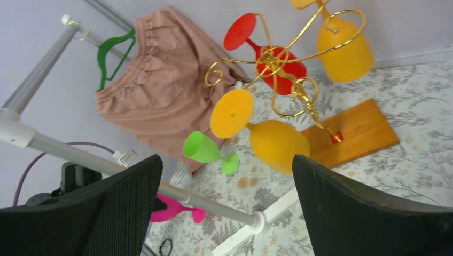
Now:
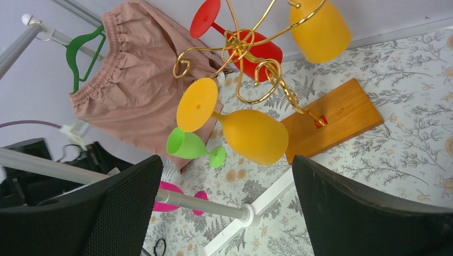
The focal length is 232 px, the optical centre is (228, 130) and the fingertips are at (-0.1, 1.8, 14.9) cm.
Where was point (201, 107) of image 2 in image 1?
[235, 115]
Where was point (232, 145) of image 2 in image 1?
[258, 153]
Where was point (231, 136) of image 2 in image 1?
[258, 144]
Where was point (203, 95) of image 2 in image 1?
[238, 104]
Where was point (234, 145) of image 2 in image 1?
[261, 154]
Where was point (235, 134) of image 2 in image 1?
[263, 143]
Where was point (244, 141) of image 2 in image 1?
[271, 150]
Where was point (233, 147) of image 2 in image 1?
[258, 155]
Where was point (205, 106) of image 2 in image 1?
[240, 115]
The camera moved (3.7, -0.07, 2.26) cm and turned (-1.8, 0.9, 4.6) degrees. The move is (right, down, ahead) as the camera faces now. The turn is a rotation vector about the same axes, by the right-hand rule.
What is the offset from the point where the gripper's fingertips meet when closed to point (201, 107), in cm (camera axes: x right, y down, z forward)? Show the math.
Same point in image 1: (235, 115)
Lens distortion: small
Corrected for the turn = (235, 115) rotated by (1.8, -0.9, -4.6) degrees = (230, 107)
Parallax in x = 230 - 201 = 29 px
Pixels from centre = 230 - 228 = 2 px
Depth = (focal length × move right - pixels from centre × move ahead) / parallax = (232 × 3.7 - 2 × 2.26) / 29 = (858.4 - 4.52) / 29 = 853.88 / 29 = 29.4 cm
Right of the camera = (x - centre x) × depth / focal length = (201 - 228) × 29.4 / 232 = -3.4 cm
Down from the camera = (y - centre y) × depth / focal length = (107 - 130) × 29.4 / 232 = -2.9 cm
Offset = (right, down, depth) - fingertips = (-3.4, -2.9, 29.4) - (-0.1, 1.8, 14.9) = (-3.3, -4.7, 14.5) cm
Between the fingers? no
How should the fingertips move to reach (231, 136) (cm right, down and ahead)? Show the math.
Same point in image 1: (258, 144)
Lens distortion: small
Corrected for the turn = (258, 144) rotated by (1.8, -0.9, -4.6) degrees = (255, 134)
Parallax in x = 255 - 231 = 24 px
Pixels from centre = 255 - 228 = 27 px
Depth = (focal length × move right - pixels from centre × move ahead) / parallax = (232 × 3.7 - 27 × 2.26) / 24 = (858.4 - 61.02) / 24 = 797.38 / 24 = 33.2 cm
Right of the camera = (x - centre x) × depth / focal length = (231 - 228) × 33.2 / 232 = 0.4 cm
Down from the camera = (y - centre y) × depth / focal length = (136 - 130) × 33.2 / 232 = 0.9 cm
Offset = (right, down, depth) - fingertips = (0.4, 0.9, 33.2) - (-0.1, 1.8, 14.9) = (0.5, -0.9, 18.3) cm
Between the fingers? no
